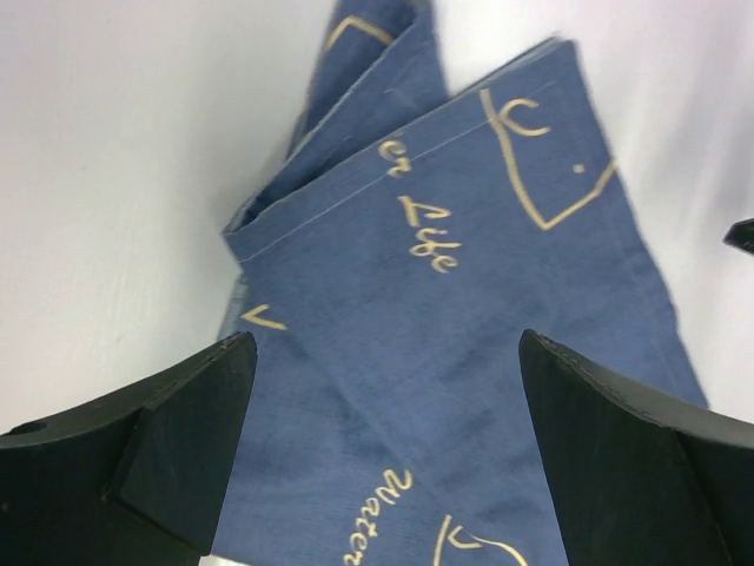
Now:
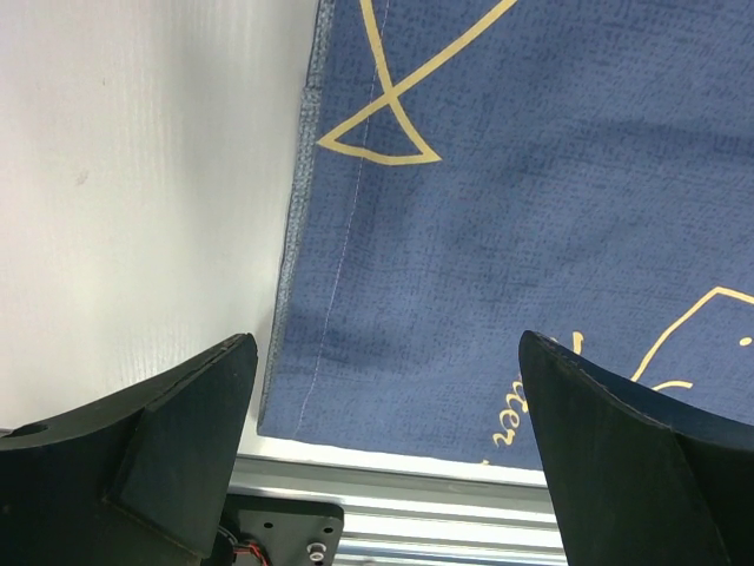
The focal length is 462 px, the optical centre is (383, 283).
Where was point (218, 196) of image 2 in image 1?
hidden
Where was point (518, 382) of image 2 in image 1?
[366, 507]
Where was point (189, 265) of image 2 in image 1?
hidden
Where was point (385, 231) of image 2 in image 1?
[276, 378]
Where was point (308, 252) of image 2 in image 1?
hidden
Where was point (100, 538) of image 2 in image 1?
on the gripper
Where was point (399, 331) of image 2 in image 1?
[280, 453]
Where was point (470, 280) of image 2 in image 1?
[332, 416]
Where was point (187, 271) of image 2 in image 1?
hidden
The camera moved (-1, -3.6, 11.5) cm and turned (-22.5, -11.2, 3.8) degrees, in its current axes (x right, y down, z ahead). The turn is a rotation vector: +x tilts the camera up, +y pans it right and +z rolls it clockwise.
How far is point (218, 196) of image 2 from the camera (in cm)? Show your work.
Same point in image 1: hidden, so can't triangulate
Depth by eye ~ 20.0 cm
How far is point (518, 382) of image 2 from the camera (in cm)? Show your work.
Same point in image 1: (366, 507)
Lens distortion: small
Corrected for the turn = (366, 507) rotated by (22.5, 11.2, -3.8) degrees = (463, 309)
Parallax in y = 309 - 382 = -73 px
Pixels from centre = 309 - 283 = 26 px
Depth = (focal length * move down - pixels from centre * move ahead) / parallax = (462 * (-3.6) - 26 * 11.5) / (-73) = (-1663.2 - 299) / (-73) = -1962.2 / (-73) = 26.9 cm
